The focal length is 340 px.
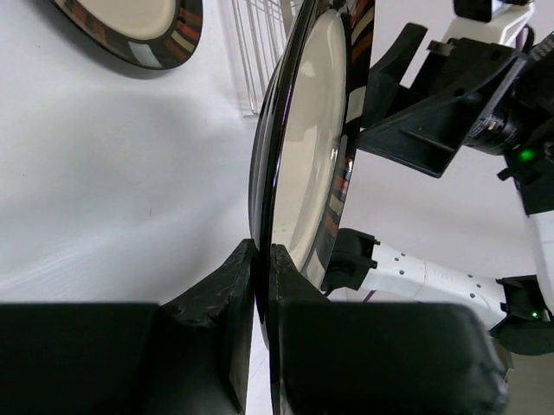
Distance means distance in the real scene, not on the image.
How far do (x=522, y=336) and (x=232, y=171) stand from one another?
45.0cm

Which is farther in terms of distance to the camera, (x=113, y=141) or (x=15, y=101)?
(x=113, y=141)

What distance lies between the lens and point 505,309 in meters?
0.463

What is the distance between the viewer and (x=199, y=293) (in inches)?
3.41

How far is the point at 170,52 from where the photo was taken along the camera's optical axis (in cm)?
34.8

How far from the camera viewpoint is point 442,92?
0.245 meters

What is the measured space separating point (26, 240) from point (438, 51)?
356mm

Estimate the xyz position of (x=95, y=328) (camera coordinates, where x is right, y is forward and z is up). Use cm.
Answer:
(-1.7, 3.2, -1.1)

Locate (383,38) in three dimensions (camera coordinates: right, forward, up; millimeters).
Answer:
(222, 701, 358)

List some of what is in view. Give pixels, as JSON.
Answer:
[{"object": "plate", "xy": [307, 147]}]

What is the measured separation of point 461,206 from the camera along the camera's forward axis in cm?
72.0

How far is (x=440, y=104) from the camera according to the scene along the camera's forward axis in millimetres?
241

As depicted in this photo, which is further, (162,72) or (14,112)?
(162,72)

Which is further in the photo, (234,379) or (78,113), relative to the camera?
(78,113)

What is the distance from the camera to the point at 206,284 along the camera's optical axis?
0.307 ft

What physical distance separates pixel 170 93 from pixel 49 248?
0.680ft

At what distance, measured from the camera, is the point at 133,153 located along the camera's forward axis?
32.2 centimetres

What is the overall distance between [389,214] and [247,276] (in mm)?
737
